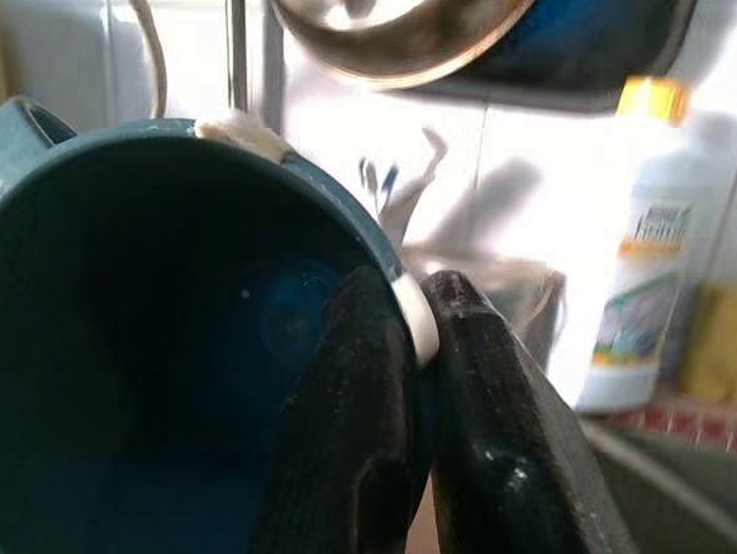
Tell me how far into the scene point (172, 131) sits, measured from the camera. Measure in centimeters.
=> ~7.2 cm
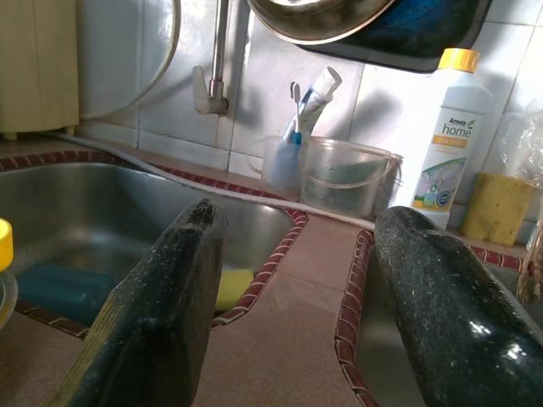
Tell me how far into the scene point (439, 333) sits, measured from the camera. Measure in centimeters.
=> ~6.3 cm
